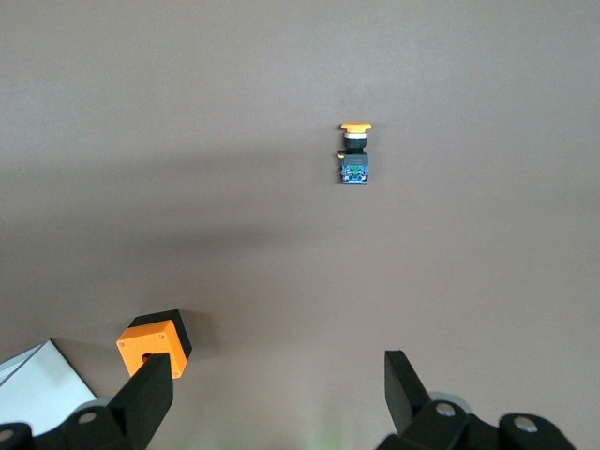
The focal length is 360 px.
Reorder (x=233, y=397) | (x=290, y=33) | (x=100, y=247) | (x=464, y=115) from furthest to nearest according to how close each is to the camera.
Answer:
1. (x=233, y=397)
2. (x=100, y=247)
3. (x=464, y=115)
4. (x=290, y=33)

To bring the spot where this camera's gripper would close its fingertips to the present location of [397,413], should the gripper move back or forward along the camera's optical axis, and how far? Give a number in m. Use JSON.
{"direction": "back", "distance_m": 0.038}

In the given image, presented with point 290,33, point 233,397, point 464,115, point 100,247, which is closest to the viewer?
point 290,33

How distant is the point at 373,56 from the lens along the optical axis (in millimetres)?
457

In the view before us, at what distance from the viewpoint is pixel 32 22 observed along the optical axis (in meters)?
0.436

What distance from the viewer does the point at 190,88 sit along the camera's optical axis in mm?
463

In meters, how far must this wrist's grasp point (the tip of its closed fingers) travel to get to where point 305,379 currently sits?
0.471

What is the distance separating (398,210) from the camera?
516 mm

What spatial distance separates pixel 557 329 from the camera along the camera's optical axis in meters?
0.580

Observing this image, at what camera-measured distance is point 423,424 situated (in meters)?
0.100

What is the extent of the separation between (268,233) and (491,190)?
322 millimetres

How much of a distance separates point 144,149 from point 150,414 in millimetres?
423

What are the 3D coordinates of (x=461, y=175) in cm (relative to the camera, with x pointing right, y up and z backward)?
(22.2, 7.1, -50.4)

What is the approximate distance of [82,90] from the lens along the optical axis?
460 mm

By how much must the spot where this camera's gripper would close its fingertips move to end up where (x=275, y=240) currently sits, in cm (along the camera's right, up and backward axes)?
(-2.8, 4.0, -36.0)

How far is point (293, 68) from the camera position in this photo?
459 millimetres

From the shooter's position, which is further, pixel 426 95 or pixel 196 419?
pixel 196 419

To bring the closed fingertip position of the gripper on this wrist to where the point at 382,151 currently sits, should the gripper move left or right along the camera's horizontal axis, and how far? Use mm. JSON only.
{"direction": "right", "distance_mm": 120}

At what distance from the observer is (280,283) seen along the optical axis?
0.544 m

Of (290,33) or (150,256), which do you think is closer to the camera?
(290,33)

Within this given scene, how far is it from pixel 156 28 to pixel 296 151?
0.228 m

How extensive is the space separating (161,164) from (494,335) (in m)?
0.570

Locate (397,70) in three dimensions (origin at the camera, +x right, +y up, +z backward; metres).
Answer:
(0.123, 0.200, -0.463)

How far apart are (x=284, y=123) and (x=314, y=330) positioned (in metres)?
0.315

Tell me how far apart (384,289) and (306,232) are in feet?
0.495

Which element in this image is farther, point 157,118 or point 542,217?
point 542,217

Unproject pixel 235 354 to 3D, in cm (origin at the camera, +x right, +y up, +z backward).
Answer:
(-10.6, -20.5, -57.8)
